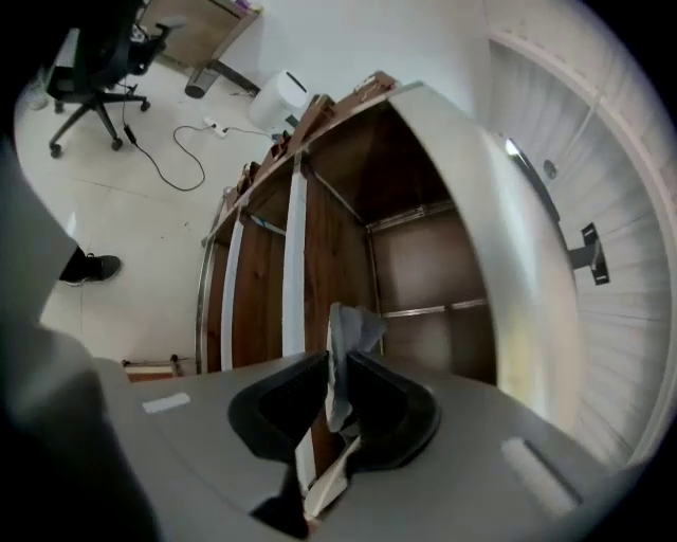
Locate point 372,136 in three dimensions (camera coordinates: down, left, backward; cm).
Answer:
(-30.3, -7.5, -29.3)

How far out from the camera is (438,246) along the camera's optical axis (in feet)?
1.641

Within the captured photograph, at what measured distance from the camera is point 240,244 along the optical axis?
463 mm

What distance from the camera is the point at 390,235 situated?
23.39 inches

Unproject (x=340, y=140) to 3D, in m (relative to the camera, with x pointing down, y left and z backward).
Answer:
(-0.295, -0.002, -0.302)

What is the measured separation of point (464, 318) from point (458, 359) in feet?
0.450

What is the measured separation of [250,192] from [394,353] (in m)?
0.725

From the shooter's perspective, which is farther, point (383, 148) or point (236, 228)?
point (236, 228)

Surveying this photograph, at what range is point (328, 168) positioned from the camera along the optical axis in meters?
0.370

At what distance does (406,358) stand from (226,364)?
22.20 inches

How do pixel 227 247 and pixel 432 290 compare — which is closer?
pixel 432 290

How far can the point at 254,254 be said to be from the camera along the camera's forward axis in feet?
1.666

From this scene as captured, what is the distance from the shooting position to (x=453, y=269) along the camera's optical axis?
464mm

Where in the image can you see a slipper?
[347,328]

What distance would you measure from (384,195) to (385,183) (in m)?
0.048

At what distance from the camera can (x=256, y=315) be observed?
478mm

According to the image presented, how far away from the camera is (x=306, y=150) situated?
0.319 meters
